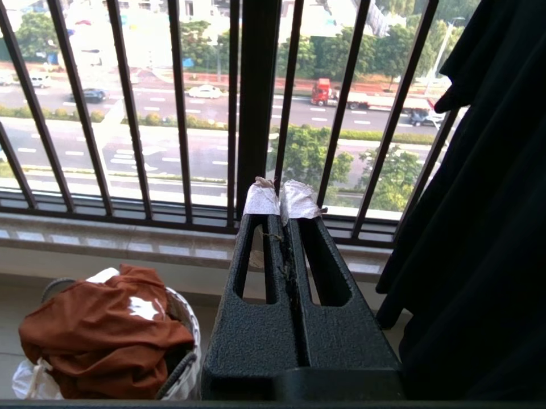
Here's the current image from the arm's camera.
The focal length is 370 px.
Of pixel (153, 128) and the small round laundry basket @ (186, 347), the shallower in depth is the small round laundry basket @ (186, 347).
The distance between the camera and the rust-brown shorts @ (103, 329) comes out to 28.7 inches.
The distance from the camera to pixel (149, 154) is 40.2 inches.
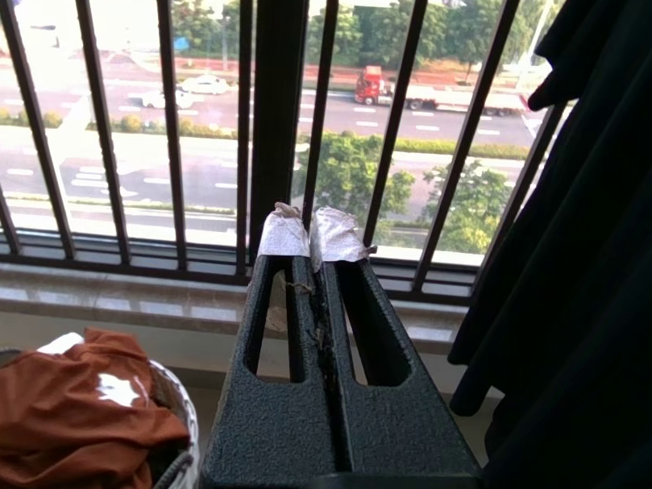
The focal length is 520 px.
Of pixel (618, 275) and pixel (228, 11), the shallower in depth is pixel (618, 275).
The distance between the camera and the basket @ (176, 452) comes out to 31.2 inches.
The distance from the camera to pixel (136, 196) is 41.3 inches.
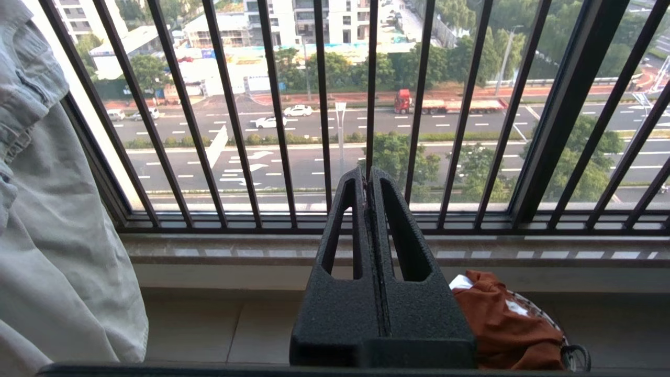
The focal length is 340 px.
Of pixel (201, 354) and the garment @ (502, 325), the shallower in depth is the garment @ (502, 325).
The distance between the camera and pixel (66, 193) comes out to 23.4 inches.
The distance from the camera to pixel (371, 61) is 33.5 inches.
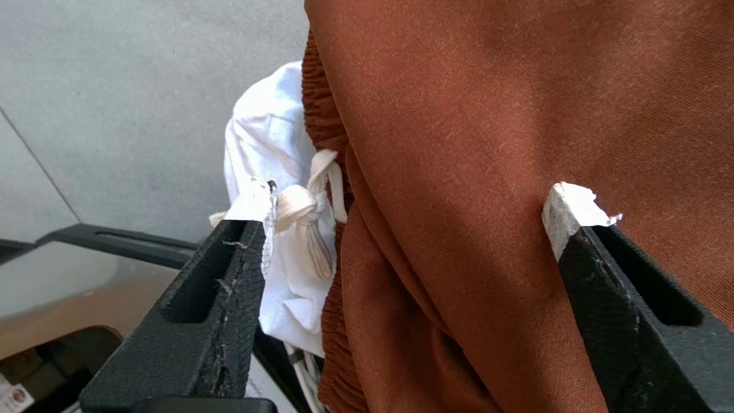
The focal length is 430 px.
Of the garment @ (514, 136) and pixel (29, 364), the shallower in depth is the garment @ (514, 136).
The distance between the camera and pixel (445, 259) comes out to 5.1 inches.
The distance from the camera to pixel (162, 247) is 15.3 inches.
